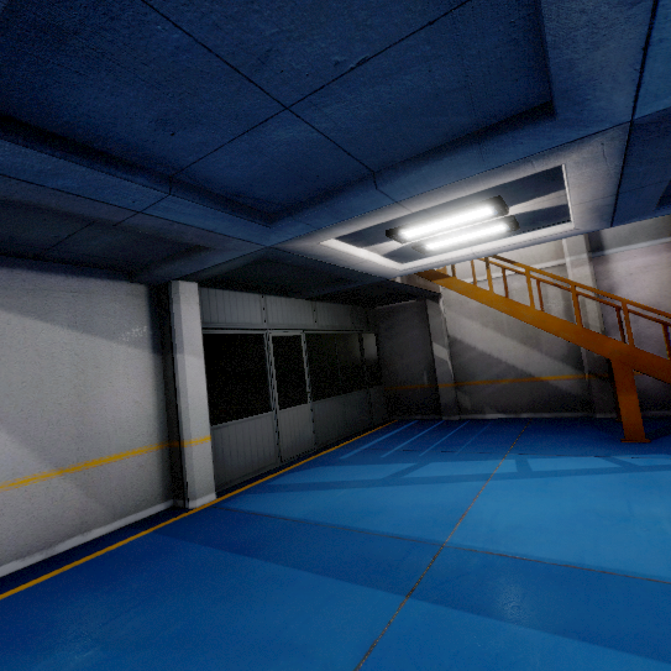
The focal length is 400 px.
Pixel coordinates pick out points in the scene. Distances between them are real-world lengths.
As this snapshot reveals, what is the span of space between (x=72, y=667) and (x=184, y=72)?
4360mm

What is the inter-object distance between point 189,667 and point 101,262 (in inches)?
202

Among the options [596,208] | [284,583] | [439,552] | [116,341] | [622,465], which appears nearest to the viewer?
[284,583]

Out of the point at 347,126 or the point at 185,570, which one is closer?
the point at 347,126

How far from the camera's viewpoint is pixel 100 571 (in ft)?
14.8

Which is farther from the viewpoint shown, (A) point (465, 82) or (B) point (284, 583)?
(B) point (284, 583)

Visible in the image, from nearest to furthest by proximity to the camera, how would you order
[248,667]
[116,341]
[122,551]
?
[248,667]
[122,551]
[116,341]

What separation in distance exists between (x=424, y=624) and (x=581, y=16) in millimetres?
4143

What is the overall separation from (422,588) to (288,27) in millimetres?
4373

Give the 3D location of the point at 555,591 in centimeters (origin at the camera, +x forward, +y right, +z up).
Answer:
(345, 183, -213)

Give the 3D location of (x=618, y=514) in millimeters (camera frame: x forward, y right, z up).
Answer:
(4775, 3242, -2057)

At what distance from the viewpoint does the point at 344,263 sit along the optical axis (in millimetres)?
6949

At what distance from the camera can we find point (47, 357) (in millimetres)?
5244

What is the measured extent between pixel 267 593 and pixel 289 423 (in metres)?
5.30

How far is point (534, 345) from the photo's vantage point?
1112cm

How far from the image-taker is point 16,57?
207 centimetres

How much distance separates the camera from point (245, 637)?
125 inches

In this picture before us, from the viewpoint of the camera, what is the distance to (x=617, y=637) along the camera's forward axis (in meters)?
2.89

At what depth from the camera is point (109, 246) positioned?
5.11 meters

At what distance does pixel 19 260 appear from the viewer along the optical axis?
201 inches

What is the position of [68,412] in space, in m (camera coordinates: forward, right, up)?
(5.39, -3.76, -1.07)

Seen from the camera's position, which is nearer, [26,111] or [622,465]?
[26,111]

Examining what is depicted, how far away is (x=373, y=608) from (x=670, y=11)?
451cm
